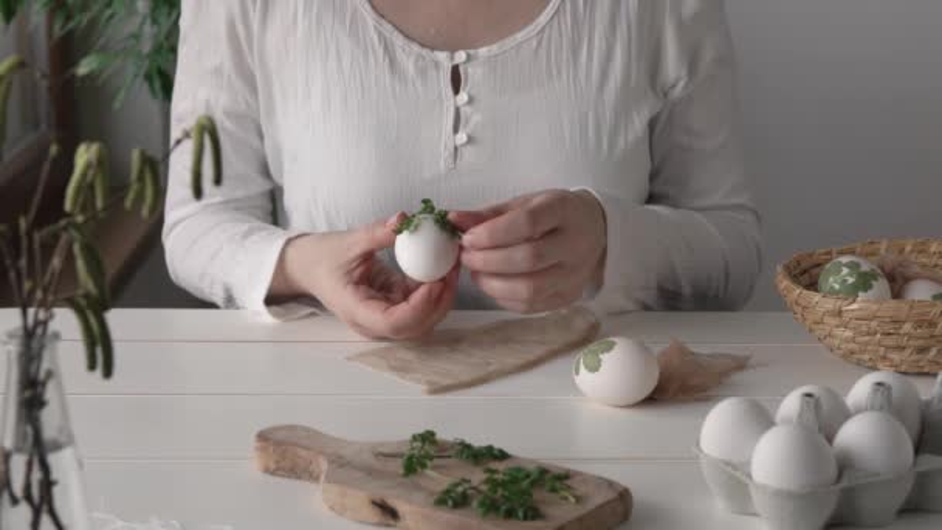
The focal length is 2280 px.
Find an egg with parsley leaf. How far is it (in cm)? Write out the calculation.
Position in the image: (617, 371)
Opposite edges: (574, 371), (659, 372)
Size in pixels = √((659 − 574)² + (372 − 371)²) = 85 px
Physical size ≈ 5.6 cm
Distance from the camera = focal length × physical size ÷ size in pixels = 2280 × 5.6 ÷ 85 = 150.2 cm
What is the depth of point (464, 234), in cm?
160.9
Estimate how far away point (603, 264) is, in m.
1.701
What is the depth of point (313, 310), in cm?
170.3
